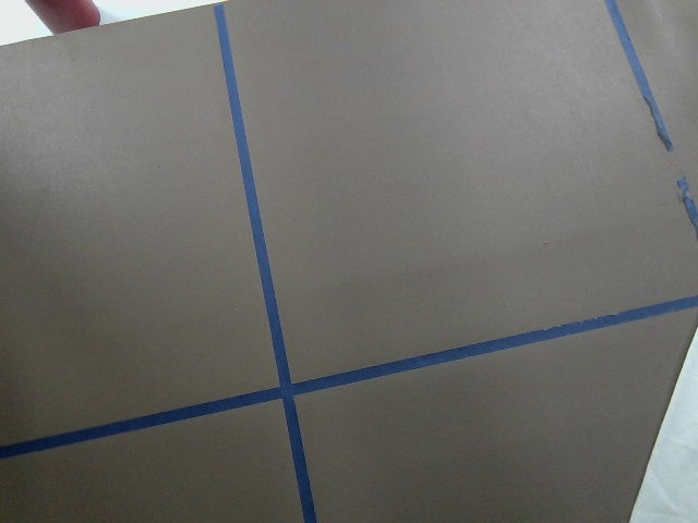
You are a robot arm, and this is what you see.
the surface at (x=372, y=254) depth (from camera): 47cm.
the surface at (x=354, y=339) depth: 45cm.
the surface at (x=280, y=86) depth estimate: 50cm.
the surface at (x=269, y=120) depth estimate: 50cm.
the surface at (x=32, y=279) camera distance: 46cm.
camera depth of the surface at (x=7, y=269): 46cm.
